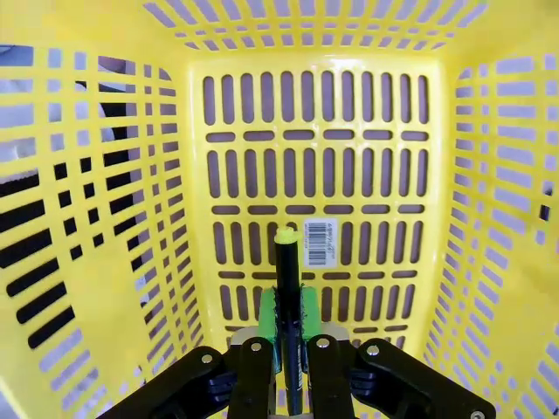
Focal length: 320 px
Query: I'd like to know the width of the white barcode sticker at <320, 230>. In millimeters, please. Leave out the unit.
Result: 24
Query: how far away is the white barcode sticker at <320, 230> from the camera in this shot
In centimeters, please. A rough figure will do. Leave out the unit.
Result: 23
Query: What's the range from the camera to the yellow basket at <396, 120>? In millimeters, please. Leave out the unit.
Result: 203
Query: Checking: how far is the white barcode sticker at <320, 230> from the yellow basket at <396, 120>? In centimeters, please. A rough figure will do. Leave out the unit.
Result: 10
